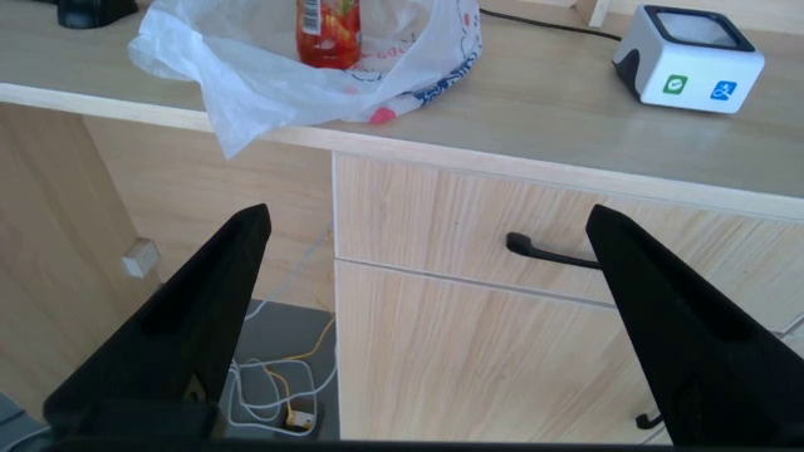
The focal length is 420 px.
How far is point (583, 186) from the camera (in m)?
0.317
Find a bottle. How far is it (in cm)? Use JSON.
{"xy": [328, 18], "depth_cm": 37.1}
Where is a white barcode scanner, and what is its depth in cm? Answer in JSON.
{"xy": [687, 62], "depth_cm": 37.9}
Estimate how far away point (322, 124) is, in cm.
31.3
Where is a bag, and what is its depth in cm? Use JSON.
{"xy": [219, 43], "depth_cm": 25.8}
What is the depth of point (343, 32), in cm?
38.3
